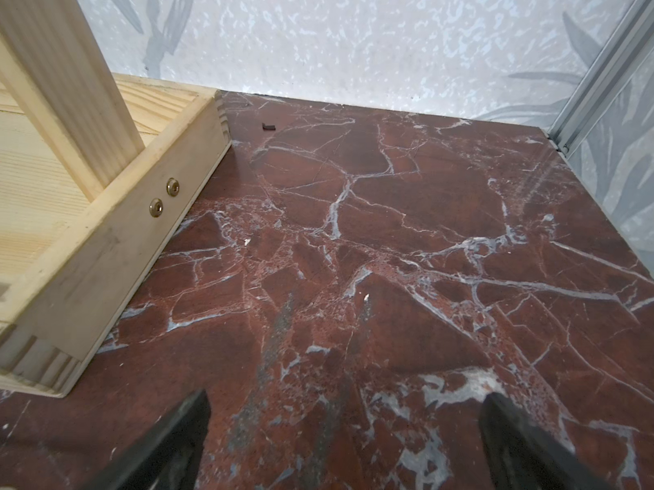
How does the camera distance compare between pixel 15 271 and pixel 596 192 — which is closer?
pixel 15 271

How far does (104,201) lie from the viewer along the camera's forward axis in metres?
0.166

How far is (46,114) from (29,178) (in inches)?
6.01

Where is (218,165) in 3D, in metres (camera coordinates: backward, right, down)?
(-0.279, -0.106, -0.073)

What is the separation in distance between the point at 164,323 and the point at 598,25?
1.780ft

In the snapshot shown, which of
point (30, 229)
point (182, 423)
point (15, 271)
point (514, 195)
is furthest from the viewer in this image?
point (514, 195)

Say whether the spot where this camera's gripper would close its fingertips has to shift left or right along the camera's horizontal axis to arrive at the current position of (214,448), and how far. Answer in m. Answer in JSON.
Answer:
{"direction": "left", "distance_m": 0.062}

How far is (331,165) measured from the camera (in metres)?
0.290

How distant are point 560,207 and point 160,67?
0.530m

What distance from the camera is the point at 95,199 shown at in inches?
7.06

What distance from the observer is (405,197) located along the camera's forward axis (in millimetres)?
265

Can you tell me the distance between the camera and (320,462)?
0.454 feet

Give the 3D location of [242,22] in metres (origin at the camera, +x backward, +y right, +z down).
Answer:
(-0.359, -0.106, -0.264)

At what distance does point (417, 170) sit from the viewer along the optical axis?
0.961 ft

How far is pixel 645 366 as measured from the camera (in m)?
0.173

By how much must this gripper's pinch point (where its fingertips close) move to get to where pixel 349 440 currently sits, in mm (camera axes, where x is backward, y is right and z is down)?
(-49, 6, 45)

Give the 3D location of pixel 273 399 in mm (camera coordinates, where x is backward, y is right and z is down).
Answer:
(-155, -29, 80)

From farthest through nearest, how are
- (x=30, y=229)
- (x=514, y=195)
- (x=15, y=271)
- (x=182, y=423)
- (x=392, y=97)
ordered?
(x=392, y=97) → (x=514, y=195) → (x=30, y=229) → (x=15, y=271) → (x=182, y=423)

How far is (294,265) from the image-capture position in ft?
0.689

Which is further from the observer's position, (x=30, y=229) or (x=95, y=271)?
(x=30, y=229)

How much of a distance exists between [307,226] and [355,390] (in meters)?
0.125

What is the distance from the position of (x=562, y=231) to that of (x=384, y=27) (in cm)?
30.3

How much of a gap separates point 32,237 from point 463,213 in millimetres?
342

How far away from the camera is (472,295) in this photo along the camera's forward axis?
7.89 inches

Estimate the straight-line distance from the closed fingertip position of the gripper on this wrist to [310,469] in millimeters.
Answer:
69

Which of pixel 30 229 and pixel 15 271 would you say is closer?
pixel 15 271

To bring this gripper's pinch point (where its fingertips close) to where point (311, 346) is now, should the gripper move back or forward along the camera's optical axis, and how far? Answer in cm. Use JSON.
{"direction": "forward", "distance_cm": 7.9}
